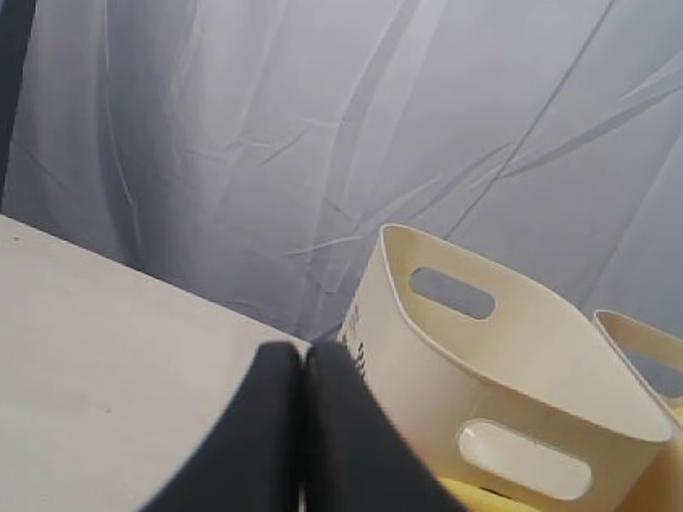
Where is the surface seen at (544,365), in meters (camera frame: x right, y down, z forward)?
(0.159, 0.085, 0.648)

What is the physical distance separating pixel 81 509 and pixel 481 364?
0.370 meters

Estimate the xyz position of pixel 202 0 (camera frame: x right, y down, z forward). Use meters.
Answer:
(-0.143, -0.262, 0.794)

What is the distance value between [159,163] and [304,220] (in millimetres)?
182

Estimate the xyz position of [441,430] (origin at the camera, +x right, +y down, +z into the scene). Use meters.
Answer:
(0.054, 0.094, 0.449)

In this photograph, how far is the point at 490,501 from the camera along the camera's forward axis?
45.6 centimetres

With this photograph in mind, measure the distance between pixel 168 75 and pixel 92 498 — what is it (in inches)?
20.60

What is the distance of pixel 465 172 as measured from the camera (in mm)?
819

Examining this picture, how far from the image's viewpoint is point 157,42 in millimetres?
836

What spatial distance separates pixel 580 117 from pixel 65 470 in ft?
1.906

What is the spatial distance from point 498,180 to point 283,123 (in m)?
0.228

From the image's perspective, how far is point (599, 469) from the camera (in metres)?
0.459

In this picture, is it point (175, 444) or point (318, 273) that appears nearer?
point (175, 444)

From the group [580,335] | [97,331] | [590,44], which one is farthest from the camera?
[590,44]

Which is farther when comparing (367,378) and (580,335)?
(580,335)

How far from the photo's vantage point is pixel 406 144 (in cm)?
81.3

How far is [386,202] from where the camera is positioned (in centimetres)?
83.7

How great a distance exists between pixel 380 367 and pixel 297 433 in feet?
1.306

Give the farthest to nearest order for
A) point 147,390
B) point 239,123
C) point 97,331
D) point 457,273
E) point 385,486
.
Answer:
1. point 239,123
2. point 457,273
3. point 97,331
4. point 147,390
5. point 385,486

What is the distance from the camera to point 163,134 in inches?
34.17

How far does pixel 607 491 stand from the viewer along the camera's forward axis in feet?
1.539

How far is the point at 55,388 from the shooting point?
502 millimetres

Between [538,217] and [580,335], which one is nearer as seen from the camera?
[580,335]
